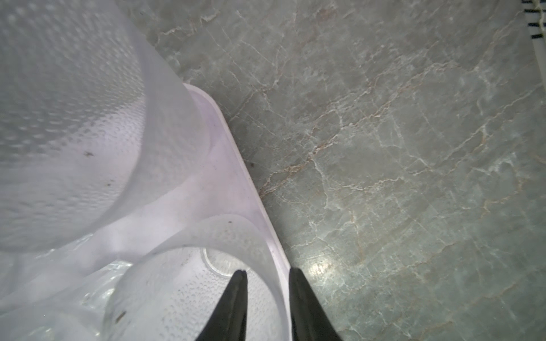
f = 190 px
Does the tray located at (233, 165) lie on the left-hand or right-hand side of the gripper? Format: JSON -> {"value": "left"}
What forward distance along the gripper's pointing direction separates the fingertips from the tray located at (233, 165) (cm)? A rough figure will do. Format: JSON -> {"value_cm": 7}
